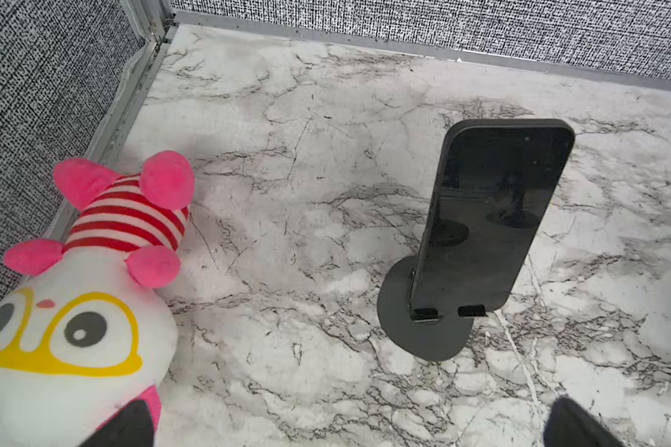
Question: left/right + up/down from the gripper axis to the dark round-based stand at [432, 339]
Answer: The in-plane displacement from the gripper axis to the dark round-based stand at [432, 339] amounts to 7.4 cm right and 16.6 cm down.

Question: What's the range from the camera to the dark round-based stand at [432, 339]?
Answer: The dark round-based stand at [432, 339] sits about 33.7 cm away.

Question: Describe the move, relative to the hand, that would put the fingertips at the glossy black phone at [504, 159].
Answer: It's 8.8 cm right, 0.5 cm up and 14.1 cm forward.

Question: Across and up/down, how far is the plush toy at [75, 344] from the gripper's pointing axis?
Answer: To center the plush toy at [75, 344] on the tool axis, the gripper moves 16.2 cm left and 9.8 cm down.

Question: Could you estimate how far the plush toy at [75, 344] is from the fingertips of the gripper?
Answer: Around 22.4 cm, I'd say.

